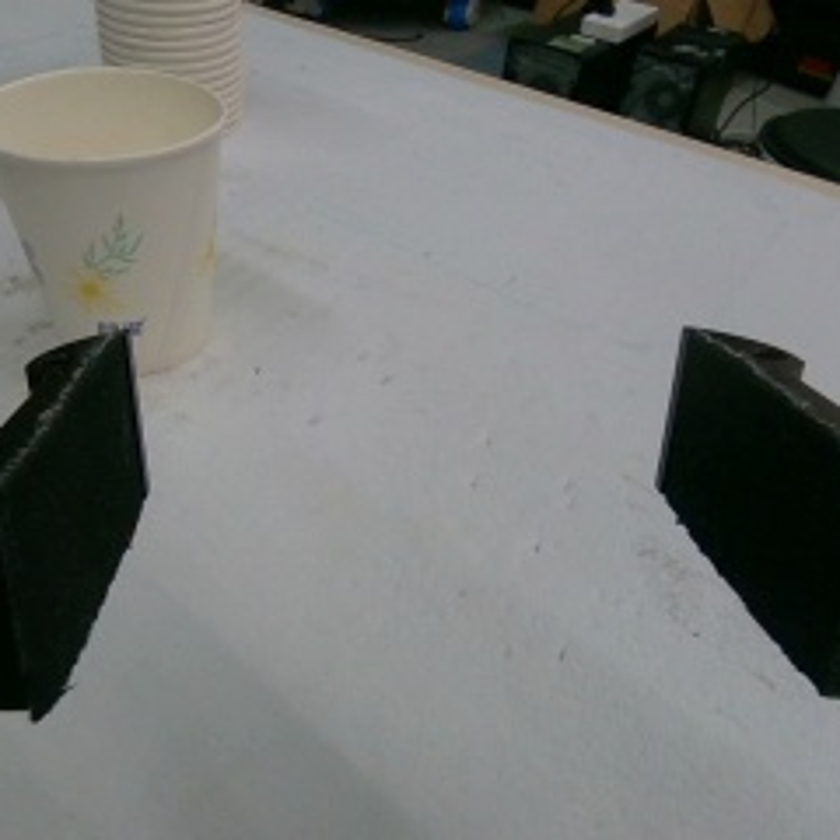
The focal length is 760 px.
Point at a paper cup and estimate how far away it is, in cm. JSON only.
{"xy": [99, 134], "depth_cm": 25.2}
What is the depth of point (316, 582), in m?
0.201
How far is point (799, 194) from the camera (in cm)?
38.8
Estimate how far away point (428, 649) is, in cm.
18.8
